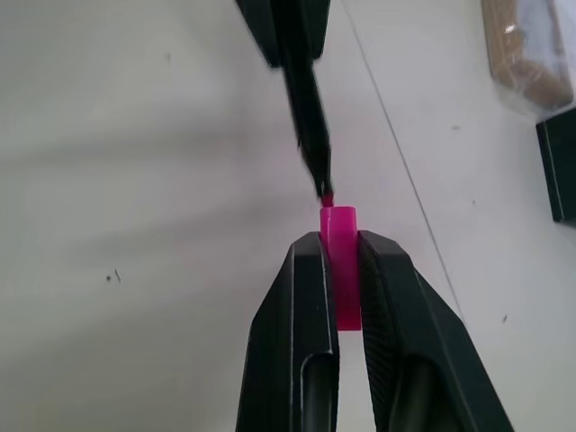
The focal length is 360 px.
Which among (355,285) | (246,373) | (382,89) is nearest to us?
(246,373)

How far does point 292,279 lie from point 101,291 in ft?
0.401

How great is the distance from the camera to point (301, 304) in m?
0.066

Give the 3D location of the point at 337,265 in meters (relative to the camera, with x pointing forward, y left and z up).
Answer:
(0.093, -0.014, -0.013)

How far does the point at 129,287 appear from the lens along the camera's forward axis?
0.536 feet

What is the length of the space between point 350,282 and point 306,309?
29mm

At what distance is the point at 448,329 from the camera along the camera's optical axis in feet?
0.207

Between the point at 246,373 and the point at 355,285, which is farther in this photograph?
the point at 355,285

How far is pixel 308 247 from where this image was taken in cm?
8.4

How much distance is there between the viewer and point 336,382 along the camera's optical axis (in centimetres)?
6.2

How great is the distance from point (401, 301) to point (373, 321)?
11 millimetres

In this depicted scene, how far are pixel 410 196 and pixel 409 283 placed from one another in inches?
8.33

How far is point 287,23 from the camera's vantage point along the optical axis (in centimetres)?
11.4

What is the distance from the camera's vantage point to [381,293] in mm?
69

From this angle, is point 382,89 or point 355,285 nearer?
point 355,285

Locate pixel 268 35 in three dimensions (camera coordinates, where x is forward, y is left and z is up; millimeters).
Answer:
(114, 5, 58)

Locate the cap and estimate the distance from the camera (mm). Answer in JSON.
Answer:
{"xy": [339, 229], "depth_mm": 96}

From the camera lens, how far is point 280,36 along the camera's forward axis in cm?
11.4
